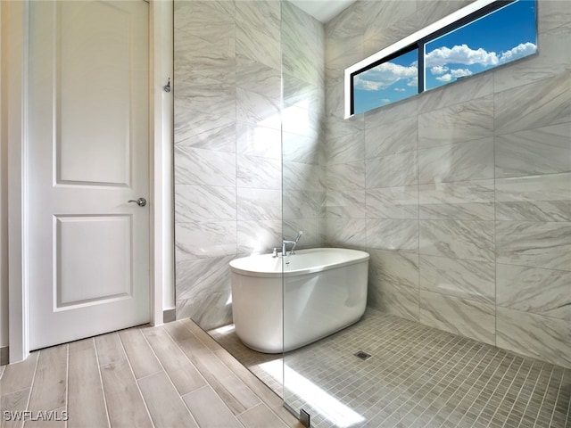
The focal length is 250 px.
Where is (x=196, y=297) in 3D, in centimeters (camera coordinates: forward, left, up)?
(202, 71, -67)

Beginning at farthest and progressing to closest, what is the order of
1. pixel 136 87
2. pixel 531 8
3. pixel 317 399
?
1. pixel 136 87
2. pixel 531 8
3. pixel 317 399

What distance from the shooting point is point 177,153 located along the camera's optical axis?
1939 millimetres

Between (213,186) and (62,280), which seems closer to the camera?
(62,280)

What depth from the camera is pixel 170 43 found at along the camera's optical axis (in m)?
1.92

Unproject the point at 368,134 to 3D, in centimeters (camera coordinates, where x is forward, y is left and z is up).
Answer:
(202, -66, 64)

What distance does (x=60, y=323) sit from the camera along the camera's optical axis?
1594 mm

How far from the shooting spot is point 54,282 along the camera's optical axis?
158 centimetres

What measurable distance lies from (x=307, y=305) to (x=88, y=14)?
240 cm

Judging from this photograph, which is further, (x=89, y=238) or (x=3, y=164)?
(x=89, y=238)

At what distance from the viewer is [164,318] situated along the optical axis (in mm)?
1887

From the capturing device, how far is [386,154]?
1.96 metres

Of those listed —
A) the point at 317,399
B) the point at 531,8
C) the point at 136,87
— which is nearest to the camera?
the point at 317,399

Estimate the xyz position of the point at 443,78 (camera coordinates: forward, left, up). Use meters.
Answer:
(1.77, -1.11, 0.95)

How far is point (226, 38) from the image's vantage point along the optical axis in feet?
7.14

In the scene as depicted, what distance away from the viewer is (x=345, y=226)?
6.68 ft

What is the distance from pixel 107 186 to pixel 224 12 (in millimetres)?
1726

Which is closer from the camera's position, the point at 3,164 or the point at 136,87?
the point at 3,164

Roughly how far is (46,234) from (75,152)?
54cm

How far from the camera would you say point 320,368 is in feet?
4.65

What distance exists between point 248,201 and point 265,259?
0.57m

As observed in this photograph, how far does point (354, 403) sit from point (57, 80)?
2.48m

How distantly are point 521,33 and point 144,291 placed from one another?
2.96 metres
